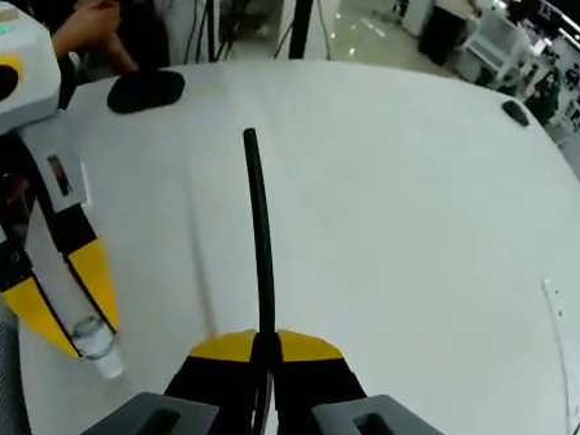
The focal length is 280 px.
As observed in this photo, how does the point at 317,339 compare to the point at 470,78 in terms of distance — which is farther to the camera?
the point at 470,78

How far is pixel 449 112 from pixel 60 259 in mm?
577

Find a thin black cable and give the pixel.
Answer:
(257, 227)

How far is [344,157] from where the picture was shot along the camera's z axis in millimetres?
284

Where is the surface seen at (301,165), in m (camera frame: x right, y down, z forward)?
(0.012, -0.051, 0.266)

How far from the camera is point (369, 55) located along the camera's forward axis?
221.9cm

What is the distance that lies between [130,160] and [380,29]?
12.272 ft

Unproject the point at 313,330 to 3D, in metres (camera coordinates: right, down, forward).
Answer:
(0.018, 0.081, 0.187)

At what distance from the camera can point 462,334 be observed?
0.660ft

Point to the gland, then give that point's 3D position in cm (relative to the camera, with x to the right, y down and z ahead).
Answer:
(97, 344), at (-9.0, 6.4, 9.8)

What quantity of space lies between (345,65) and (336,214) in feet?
1.006

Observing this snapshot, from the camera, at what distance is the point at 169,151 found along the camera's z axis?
24.7 centimetres

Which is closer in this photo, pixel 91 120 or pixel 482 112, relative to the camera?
pixel 91 120

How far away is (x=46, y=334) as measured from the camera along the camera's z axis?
83mm

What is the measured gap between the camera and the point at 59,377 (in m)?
0.121

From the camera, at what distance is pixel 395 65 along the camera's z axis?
220.9cm

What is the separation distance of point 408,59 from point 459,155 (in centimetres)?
279.6

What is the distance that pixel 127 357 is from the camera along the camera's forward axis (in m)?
0.148
